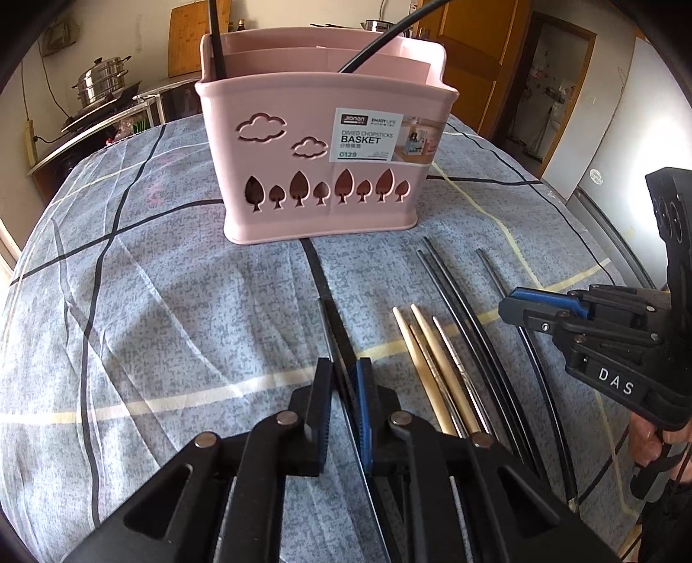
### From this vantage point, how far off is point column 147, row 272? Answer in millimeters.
That's 143 mm.

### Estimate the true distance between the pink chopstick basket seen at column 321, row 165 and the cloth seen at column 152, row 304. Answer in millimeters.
I'd say 130 mm.

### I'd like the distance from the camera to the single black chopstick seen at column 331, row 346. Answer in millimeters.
132 mm.

